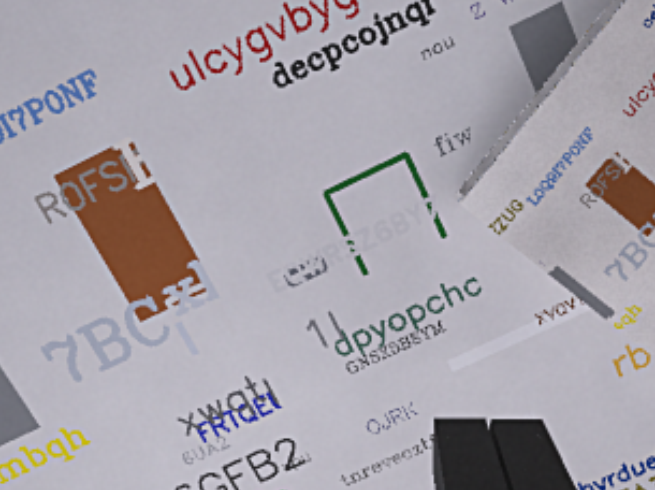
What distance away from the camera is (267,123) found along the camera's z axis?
0.162 metres

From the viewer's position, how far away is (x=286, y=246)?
0.169 m

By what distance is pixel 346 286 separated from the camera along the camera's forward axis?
171 millimetres

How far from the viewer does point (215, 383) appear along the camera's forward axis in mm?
179

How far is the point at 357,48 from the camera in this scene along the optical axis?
157 millimetres

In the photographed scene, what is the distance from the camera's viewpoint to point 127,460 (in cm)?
18.5

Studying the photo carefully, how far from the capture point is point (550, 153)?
0.484 ft

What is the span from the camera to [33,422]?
0.184 m

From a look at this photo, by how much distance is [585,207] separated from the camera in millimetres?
150
